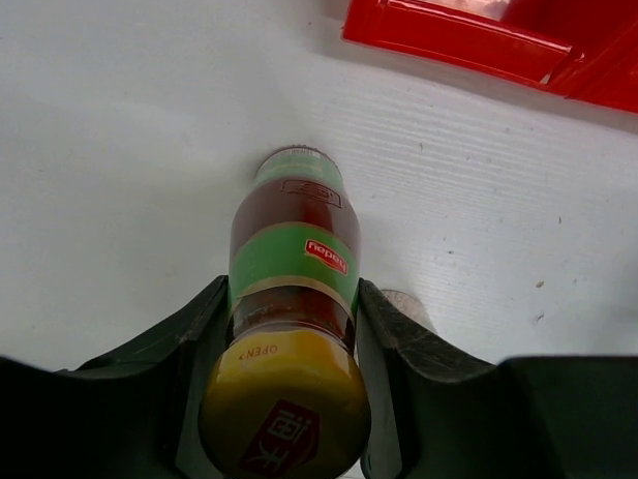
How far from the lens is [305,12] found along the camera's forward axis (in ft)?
0.698

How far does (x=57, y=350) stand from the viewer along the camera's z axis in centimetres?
28.4

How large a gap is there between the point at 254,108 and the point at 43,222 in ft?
0.497

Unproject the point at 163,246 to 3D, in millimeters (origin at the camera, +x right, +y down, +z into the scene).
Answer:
(-99, 5, 257)

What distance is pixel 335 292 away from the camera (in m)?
0.107

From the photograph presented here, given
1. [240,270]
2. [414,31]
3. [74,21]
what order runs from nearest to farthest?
[240,270] → [414,31] → [74,21]

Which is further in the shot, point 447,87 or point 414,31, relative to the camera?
point 447,87

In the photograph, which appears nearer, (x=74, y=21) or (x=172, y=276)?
(x=74, y=21)

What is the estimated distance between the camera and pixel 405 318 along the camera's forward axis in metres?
0.106

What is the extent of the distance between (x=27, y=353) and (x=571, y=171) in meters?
0.385

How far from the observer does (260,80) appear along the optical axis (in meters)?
0.224

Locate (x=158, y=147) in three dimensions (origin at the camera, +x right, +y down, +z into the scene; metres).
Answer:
(-0.094, -0.054, 0.235)

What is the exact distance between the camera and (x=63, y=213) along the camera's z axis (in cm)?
24.8

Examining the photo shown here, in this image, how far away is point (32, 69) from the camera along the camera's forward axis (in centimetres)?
21.9

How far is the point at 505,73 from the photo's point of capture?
0.199m

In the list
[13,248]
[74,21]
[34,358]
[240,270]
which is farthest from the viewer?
[34,358]

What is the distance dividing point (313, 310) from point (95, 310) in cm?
23.6

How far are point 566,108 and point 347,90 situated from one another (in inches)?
5.02

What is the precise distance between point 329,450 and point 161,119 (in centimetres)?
22.0

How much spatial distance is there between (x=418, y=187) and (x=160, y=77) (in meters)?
0.161

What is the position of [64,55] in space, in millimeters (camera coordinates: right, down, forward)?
(-137, -99, 217)

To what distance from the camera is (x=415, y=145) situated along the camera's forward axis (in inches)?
9.41
